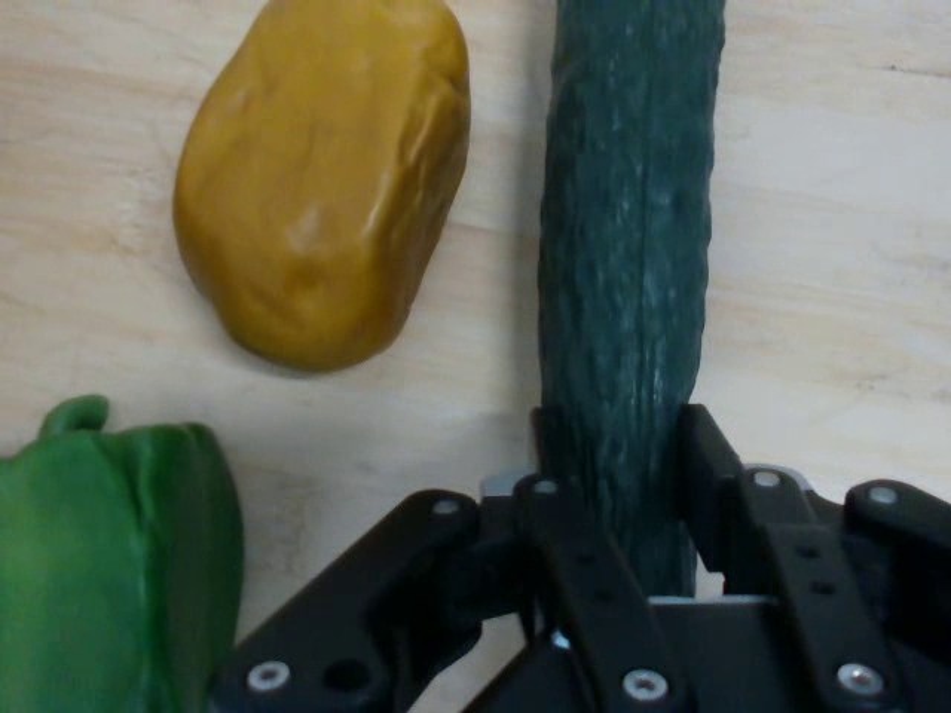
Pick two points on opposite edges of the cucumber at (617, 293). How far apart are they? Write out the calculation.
True size ≈ 3.6 cm
Edge pixels: (539, 289), (704, 298)
Size in pixels = √((704 − 539)² + (298 − 289)²) = 165 px
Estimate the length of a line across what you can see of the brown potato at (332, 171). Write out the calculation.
True size ≈ 6.2 cm
Edge pixels: (194, 119), (446, 215)
Size in pixels = √((446 − 194)² + (215 − 119)²) = 270 px
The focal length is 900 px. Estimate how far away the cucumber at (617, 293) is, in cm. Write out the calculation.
Depth = focal length × true size / size in pixels = 900 × 3.6 / 165 = 19.6 cm
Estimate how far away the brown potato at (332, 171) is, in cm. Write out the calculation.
Depth = focal length × true size / size in pixels = 900 × 6.2 / 270 = 20.7 cm
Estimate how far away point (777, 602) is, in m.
0.115
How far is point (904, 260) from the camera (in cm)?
23.2
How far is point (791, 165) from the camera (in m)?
0.237
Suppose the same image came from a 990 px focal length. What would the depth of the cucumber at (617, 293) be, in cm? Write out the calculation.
Depth = focal length × true size / size in pixels = 990 × 3.6 / 165 = 21.6 cm
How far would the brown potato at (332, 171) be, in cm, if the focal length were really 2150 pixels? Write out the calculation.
Depth = focal length × true size / size in pixels = 2150 × 6.2 / 270 = 49.4 cm
